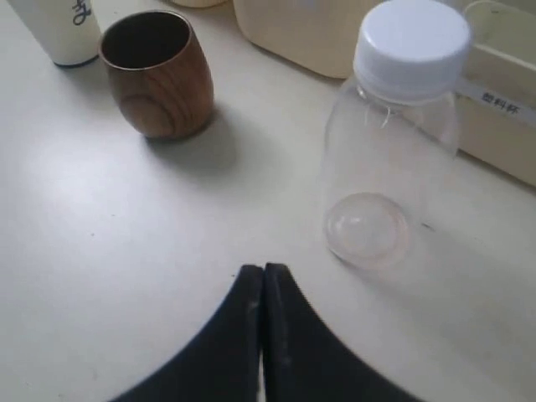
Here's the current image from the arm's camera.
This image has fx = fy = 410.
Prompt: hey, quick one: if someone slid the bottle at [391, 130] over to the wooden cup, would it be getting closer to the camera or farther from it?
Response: farther

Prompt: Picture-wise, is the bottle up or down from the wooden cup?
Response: down

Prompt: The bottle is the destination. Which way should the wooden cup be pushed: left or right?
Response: right

